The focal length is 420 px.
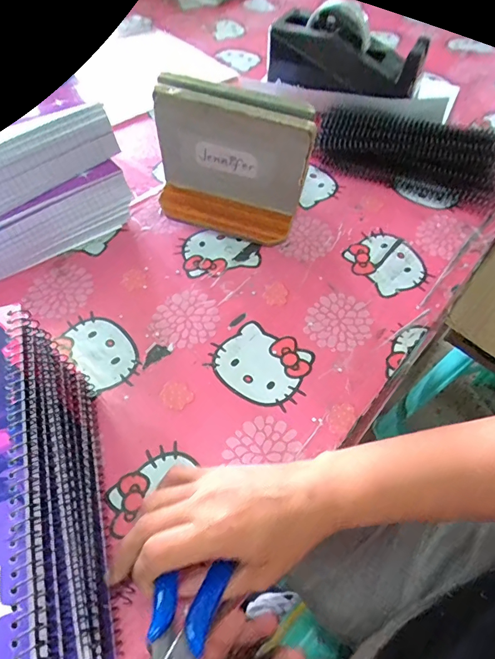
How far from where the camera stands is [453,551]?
360 millimetres

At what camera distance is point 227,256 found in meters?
0.451

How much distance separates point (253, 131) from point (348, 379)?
0.790 ft

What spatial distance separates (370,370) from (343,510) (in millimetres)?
146

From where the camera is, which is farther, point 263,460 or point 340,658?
point 340,658

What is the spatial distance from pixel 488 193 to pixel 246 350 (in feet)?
1.100

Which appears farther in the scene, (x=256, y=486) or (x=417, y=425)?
(x=417, y=425)

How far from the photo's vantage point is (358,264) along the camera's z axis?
0.446 m

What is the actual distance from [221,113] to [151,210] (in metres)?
0.146

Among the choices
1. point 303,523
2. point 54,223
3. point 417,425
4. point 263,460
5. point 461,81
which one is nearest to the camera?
point 303,523

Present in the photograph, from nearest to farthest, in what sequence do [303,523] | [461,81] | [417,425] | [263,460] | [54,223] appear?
[303,523], [263,460], [54,223], [461,81], [417,425]

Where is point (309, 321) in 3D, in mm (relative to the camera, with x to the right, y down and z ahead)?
(59, -7, 404)

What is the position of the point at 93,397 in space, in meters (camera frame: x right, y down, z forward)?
(-0.129, 0.057, 0.355)

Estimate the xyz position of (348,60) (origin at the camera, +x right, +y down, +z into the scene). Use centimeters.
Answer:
(13.4, -35.8, 57.3)

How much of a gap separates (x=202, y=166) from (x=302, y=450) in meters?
0.303

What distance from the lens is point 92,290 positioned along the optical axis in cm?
42.5

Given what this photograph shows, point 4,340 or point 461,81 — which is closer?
point 4,340

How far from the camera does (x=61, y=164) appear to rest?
416mm

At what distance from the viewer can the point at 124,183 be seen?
18.05 inches

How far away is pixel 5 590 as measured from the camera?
178 millimetres

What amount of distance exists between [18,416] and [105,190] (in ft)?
0.979

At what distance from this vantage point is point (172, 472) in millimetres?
297

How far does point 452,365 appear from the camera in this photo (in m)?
0.806
